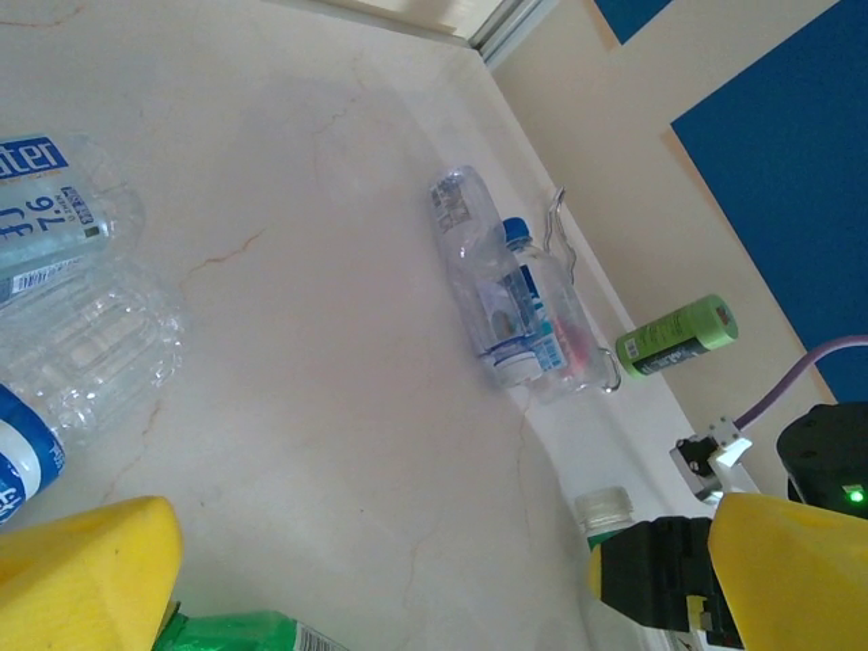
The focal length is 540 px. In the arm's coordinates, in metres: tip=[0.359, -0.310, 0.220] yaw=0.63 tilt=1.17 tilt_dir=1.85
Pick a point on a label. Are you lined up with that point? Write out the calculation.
Label: at (31, 450)
Spot straight below the gripper: (148, 619)
Error right in the image ≈ -0.063 m
Error up in the image ≈ 0.042 m
Image right, in the arm's axes = (cos(yaw), sin(yaw)) = (cos(0.63), sin(0.63)) = (0.808, 0.589)
Image up, in the arm's axes = (-sin(yaw), cos(yaw)) = (-0.589, 0.808)
Move = error right * image right + error up * image up = -0.063 * (0.808, 0.589) + 0.042 * (-0.589, 0.808) = (-0.076, -0.003) m
Target = tip + move = (0.359, -0.310) + (-0.076, -0.003) = (0.283, -0.313) m
Length of the move = sqrt((-0.076)^2 + (-0.003)^2) = 0.076 m
Lined up (within 0.02 m)? 0.076 >= 0.02, so no
